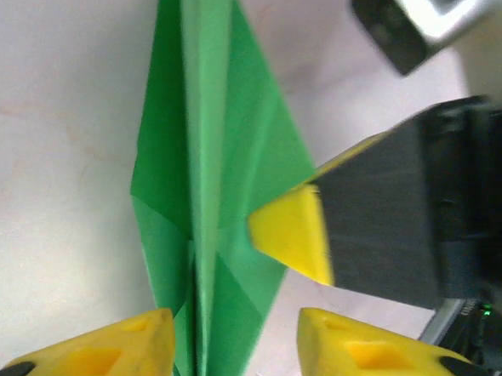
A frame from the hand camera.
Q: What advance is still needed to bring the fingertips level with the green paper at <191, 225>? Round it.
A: 0.05 metres.
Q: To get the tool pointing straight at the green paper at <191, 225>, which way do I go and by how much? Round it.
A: Left: 0.02 metres; up: 0.01 metres.
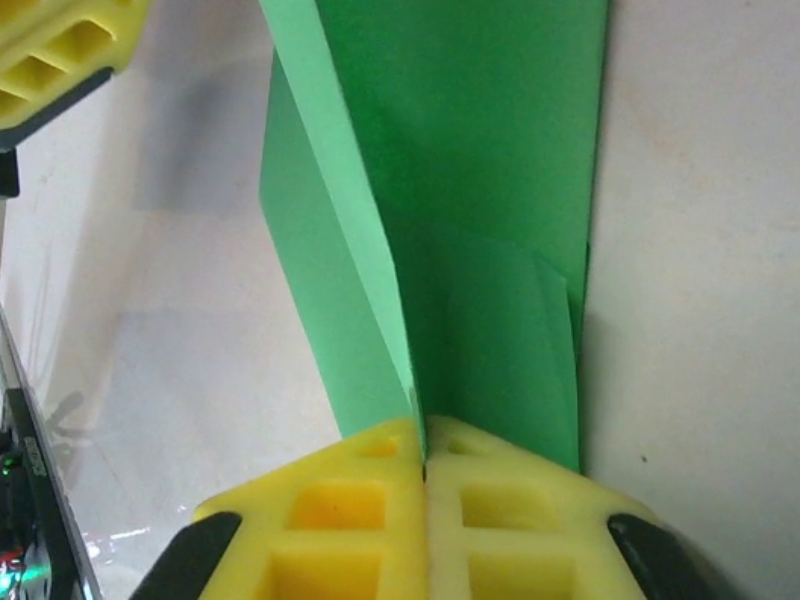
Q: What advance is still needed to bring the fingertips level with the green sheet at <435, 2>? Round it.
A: 0.03 metres.
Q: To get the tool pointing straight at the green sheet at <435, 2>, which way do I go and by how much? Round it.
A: Right: 0.00 metres; up: 0.06 metres.
